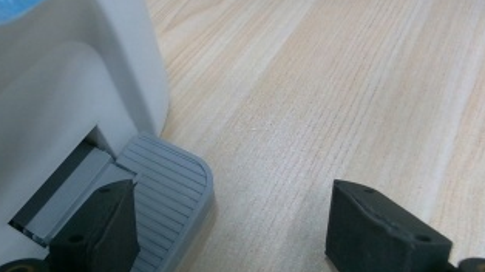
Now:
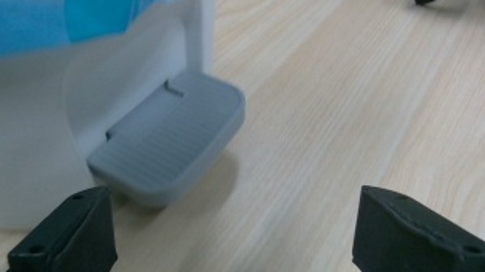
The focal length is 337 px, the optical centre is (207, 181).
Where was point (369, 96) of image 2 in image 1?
[393, 93]
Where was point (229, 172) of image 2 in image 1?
[203, 239]
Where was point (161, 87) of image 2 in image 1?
[86, 142]
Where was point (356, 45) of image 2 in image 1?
[365, 23]
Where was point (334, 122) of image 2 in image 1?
[346, 141]
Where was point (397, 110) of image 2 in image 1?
[437, 108]
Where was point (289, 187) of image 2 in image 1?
[290, 253]
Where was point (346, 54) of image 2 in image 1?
[354, 38]
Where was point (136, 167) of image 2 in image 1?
out of view
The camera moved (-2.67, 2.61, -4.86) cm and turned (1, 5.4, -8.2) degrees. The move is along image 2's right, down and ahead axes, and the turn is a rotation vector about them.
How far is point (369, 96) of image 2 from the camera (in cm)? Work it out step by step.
Match in image 1: (393, 93)
Lens distortion: small
With the camera's turn undone = (393, 93) rotated by (-1, -5.4, 8.2) degrees = (363, 127)
Parallax in y = 127 - 96 = 31 px
Pixels from centre = 127 - 181 = -54 px
Depth = (focal length × move down - pixels from centre × move ahead) / parallax = (337 × 2.61 - (-54) × (-4.86)) / 31 = (879.57 - 262.44) / 31 = 617.13 / 31 = 19.9 cm
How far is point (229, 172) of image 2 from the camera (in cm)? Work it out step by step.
Match in image 1: (203, 239)
Lens distortion: small
With the camera's turn undone = (203, 239) rotated by (-1, -5.4, 8.2) degrees = (162, 242)
Parallax in y = 242 - 172 = 70 px
Pixels from centre = 242 - 181 = 61 px
Depth = (focal length × move down - pixels from centre × move ahead) / parallax = (337 × 2.61 - 61 × (-4.86)) / 70 = (879.57 - (-296.46)) / 70 = 1176.03 / 70 = 16.8 cm
